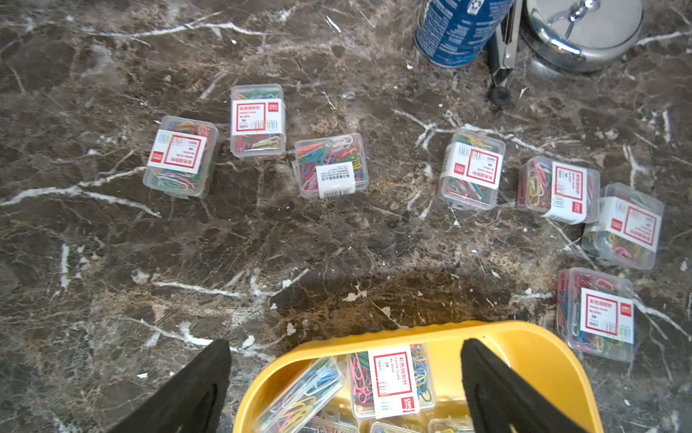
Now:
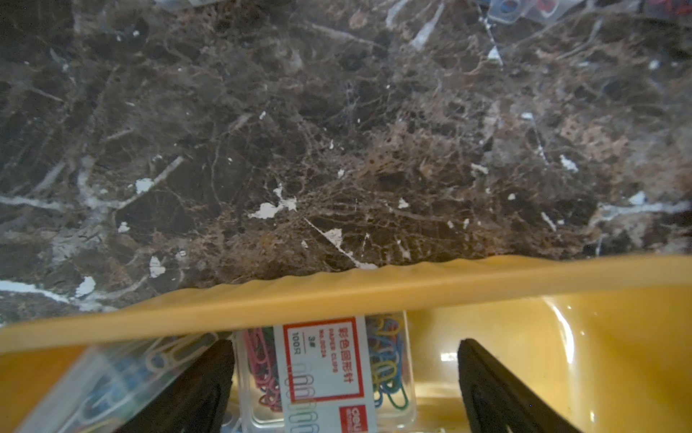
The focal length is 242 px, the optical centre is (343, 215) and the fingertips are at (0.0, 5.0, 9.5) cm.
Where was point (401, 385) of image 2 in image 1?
[427, 388]
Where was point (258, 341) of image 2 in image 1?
[357, 368]
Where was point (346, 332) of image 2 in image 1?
[402, 359]
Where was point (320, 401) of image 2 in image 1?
[392, 395]
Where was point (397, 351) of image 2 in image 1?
[425, 369]
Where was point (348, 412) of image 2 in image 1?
[405, 401]
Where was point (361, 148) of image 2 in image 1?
[398, 265]
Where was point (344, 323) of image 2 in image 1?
[401, 355]
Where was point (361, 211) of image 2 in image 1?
[399, 297]
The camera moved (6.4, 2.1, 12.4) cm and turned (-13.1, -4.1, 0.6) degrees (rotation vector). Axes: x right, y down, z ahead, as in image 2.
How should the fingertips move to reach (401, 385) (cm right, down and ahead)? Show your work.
Match in image 1: (427, 388)
Lens distortion: small, but non-square pixels can throw off triangulation
Estimated depth: about 9.8 cm
Right of the camera: about 2.4 cm
Down from the camera: about 6.5 cm
Offset = (right, down, depth) - fingertips = (2.4, 6.5, 9.8) - (0.0, 5.0, 9.5) = (2.4, 1.5, 0.3) cm
Would the fingertips close on that exact spot? maybe
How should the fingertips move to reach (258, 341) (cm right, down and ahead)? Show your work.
Match in image 1: (357, 368)
Lens distortion: small
With the camera's turn undone = (357, 368) rotated by (13.1, 4.1, -0.6) degrees = (373, 300)
Shift in x = 373 - 258 = 115 px
Pixels from centre = 373 - 343 = 30 px
Depth = (focal length * move right - pixels from centre * move ahead) / shift = (242 * 6.4 - 30 * 12.4) / 115 = (1548.8 - 372) / 115 = 1176.8 / 115 = 10.2 cm
Right of the camera: about -3.6 cm
Down from the camera: about 5.0 cm
Offset = (right, down, depth) - fingertips = (-3.6, 5.0, 10.2) - (0.0, 5.0, 9.5) = (-3.6, 0.0, 0.7) cm
Would the fingertips close on that exact spot? maybe
